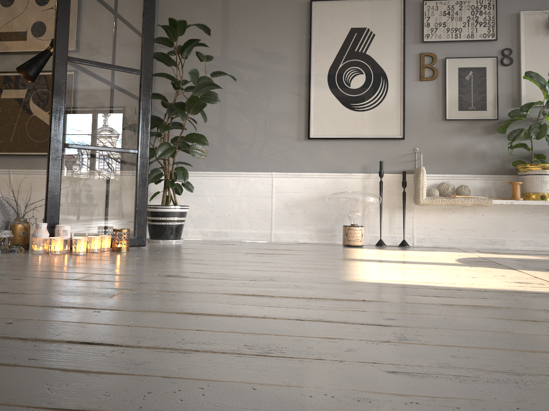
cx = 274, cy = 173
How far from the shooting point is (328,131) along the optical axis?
406cm

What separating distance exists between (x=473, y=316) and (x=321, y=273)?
88 centimetres

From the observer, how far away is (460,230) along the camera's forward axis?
3873 millimetres

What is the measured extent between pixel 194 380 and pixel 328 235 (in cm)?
323

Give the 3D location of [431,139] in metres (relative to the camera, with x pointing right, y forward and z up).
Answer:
(1.31, 3.96, 0.28)

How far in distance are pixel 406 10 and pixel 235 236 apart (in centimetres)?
244

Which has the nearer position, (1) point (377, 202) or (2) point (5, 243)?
(2) point (5, 243)

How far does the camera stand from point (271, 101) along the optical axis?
418 cm

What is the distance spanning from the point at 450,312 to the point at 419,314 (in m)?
0.11

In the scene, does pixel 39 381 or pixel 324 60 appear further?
pixel 324 60

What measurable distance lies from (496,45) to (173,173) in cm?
287

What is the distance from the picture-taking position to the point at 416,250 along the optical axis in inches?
139

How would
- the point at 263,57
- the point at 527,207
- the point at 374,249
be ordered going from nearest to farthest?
the point at 374,249
the point at 527,207
the point at 263,57

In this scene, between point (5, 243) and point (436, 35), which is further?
point (436, 35)

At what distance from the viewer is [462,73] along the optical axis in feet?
12.9

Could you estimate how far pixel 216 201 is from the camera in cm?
418

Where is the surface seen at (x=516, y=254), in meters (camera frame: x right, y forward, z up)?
(1.73, 3.39, -0.58)

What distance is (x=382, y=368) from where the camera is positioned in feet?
3.01

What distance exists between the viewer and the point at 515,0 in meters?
3.94

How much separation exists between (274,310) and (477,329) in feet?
1.81

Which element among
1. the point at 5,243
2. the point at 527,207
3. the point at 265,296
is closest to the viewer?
the point at 265,296

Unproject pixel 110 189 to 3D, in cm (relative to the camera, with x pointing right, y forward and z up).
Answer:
(-109, 314, -11)

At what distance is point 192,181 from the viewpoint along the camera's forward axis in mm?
4225
